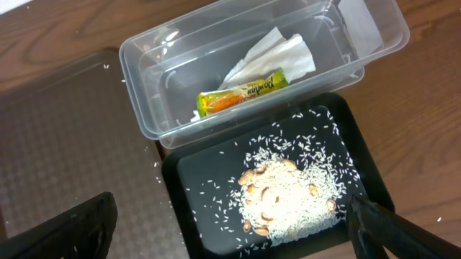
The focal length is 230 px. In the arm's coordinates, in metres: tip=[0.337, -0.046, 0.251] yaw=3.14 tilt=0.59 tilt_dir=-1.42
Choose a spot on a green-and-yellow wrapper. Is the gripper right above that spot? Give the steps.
Green-and-yellow wrapper: at (215, 101)
Where the gripper would land: (246, 179)
Offset right in the image ≈ -0.042 m
Offset up in the image ≈ 0.109 m
Image right, in the arm's axes = (cos(yaw), sin(yaw)) = (cos(3.14), sin(3.14)) = (-1.000, 0.002)
Image up, in the arm's axes = (-sin(yaw), cos(yaw)) = (-0.002, -1.000)
Move = offset right × image right + offset up × image up = -0.042 × (-1.000, 0.002) + 0.109 × (-0.002, -1.000) = (0.042, -0.109) m
Goal = tip + move = (0.337, -0.046) + (0.042, -0.109) = (0.379, -0.155) m
Distance to move = √(0.042² + (-0.109)²) = 0.117 m
Lined up (within 0.02 m)? 0.117 ≥ 0.02, so no
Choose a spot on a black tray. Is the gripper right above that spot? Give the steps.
Black tray: at (196, 165)
Where the gripper would land: (246, 179)
Offset right in the image ≈ -0.076 m
Offset up in the image ≈ 0.020 m
Image right, in the arm's axes = (cos(yaw), sin(yaw)) = (cos(3.14), sin(3.14)) = (-1.000, 0.002)
Image up, in the arm's axes = (-sin(yaw), cos(yaw)) = (-0.002, -1.000)
Move = offset right × image right + offset up × image up = -0.076 × (-1.000, 0.002) + 0.020 × (-0.002, -1.000) = (0.076, -0.020) m
Goal = tip + move = (0.337, -0.046) + (0.076, -0.020) = (0.413, -0.066) m
Distance to move = √(0.076² + (-0.020)²) = 0.079 m
Lined up (within 0.02 m)? 0.079 ≥ 0.02, so no
